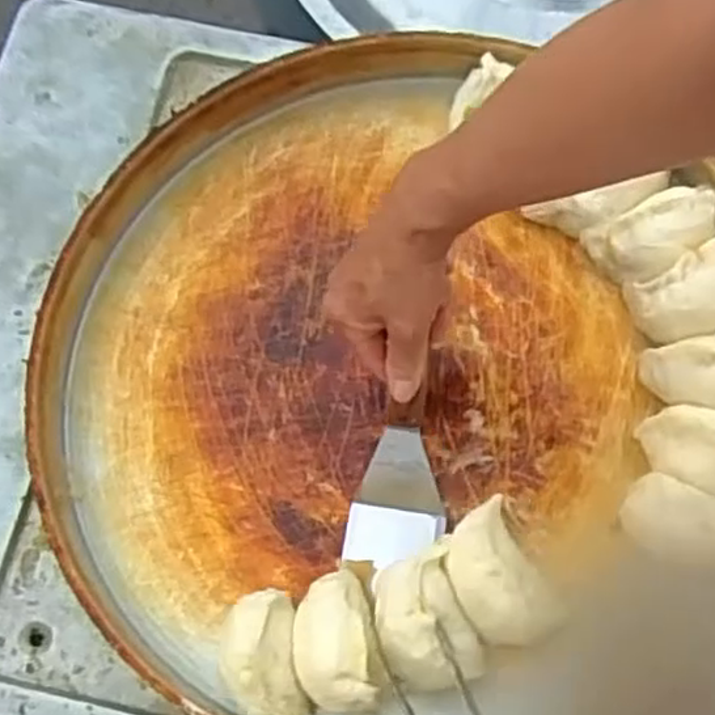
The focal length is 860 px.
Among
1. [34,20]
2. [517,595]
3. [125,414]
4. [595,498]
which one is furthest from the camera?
[34,20]

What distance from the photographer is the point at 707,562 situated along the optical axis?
1.746ft

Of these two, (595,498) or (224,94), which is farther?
(224,94)

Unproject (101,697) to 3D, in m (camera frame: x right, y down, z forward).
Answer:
(-0.194, 0.260, 0.653)

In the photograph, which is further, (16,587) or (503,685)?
(16,587)

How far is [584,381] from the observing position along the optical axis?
65.6cm

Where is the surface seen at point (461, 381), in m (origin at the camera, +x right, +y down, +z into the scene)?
(0.082, 0.021, 0.670)

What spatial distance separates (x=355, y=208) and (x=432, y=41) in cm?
14.5

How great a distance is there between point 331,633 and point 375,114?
17.06 inches

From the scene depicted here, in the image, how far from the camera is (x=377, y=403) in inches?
26.29

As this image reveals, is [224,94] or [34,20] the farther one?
[34,20]

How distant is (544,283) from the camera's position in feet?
2.257

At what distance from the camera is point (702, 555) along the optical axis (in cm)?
52.8

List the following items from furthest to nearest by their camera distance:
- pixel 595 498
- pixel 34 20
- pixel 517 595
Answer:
pixel 34 20
pixel 595 498
pixel 517 595

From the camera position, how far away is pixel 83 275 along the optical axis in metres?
0.702

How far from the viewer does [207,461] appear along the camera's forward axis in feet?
2.199

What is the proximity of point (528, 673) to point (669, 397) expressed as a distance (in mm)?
225

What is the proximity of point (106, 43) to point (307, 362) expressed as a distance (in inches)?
14.81

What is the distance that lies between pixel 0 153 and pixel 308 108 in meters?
0.280

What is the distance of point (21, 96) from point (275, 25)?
85.9 centimetres

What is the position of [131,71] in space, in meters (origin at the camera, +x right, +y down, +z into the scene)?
(-0.198, -0.251, 0.844)

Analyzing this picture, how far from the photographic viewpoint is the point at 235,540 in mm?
647

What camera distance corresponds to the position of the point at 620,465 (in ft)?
2.058
